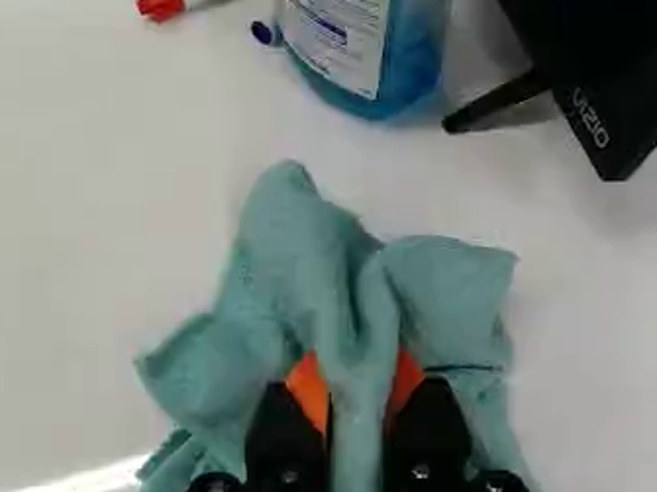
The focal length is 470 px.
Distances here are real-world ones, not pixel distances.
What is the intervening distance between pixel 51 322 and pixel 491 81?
0.286m

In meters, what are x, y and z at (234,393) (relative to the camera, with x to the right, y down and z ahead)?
(-0.034, 0.053, 0.167)

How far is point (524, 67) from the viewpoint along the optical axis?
308 millimetres

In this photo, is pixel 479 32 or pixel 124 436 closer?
pixel 124 436

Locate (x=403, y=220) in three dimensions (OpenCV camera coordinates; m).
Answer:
(0.041, -0.013, 0.254)

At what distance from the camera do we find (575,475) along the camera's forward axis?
0.614 ft

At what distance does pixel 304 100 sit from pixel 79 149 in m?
0.135

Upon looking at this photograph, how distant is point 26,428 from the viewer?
8.17 inches

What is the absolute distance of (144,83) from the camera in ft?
1.017

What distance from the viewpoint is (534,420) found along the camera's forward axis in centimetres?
19.9

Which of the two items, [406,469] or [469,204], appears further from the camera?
[469,204]

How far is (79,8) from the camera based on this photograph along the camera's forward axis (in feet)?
1.138

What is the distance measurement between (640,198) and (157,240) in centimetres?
26.4

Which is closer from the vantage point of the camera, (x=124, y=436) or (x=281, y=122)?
(x=124, y=436)

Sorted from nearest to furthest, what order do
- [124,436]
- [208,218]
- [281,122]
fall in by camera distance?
[124,436], [208,218], [281,122]

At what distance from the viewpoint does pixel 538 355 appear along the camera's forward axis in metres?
0.214

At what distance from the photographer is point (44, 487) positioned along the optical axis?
0.195 metres

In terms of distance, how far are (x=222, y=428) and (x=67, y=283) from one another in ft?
0.429

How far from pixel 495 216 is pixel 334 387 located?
0.540 ft

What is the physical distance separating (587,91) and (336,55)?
0.124m

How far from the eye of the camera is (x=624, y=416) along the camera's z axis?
19.8 cm

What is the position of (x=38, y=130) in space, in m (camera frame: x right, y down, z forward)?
(-0.172, -0.068, 0.294)

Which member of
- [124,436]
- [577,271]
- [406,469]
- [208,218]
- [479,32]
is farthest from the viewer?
[479,32]
